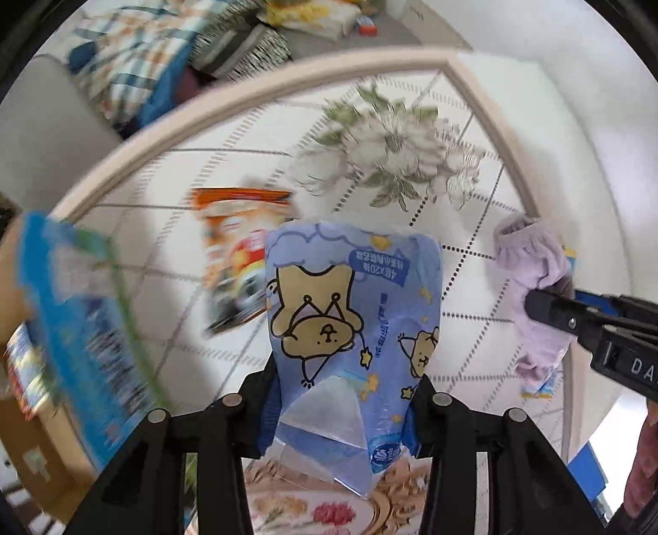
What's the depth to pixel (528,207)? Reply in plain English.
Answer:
The range from the camera to pixel (528,207) is 21.3 centimeters.
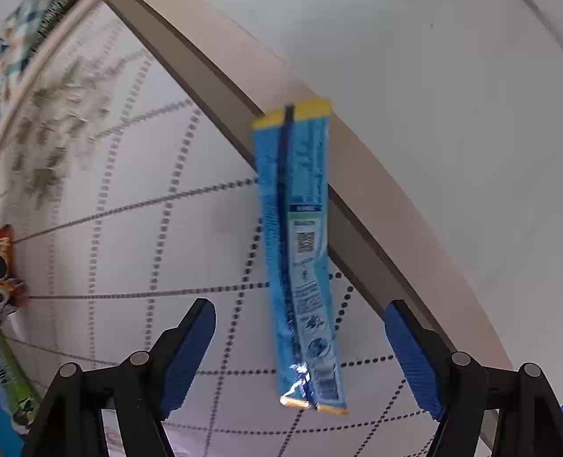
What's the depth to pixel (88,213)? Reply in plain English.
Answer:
The range from the camera to pixel (88,213) is 14.1 centimeters.
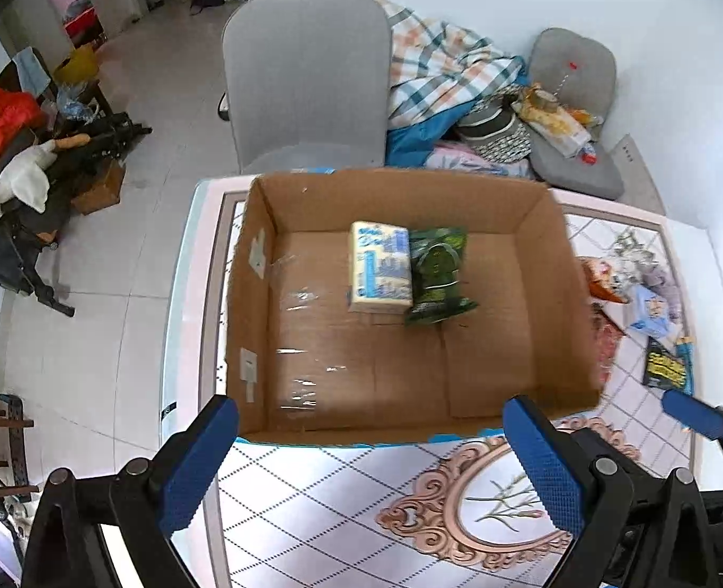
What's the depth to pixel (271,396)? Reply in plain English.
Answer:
The range from the camera to pixel (271,396) is 31.7 centimeters.
